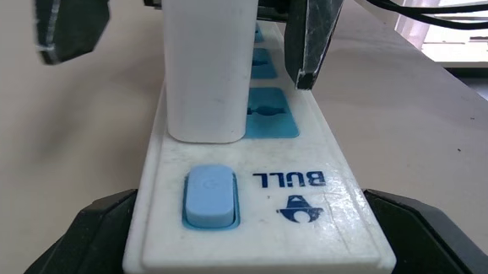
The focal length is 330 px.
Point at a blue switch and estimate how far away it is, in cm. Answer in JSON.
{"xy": [210, 196], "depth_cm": 7.7}
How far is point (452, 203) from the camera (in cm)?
12.2
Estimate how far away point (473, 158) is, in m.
0.144
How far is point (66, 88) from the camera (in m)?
0.181
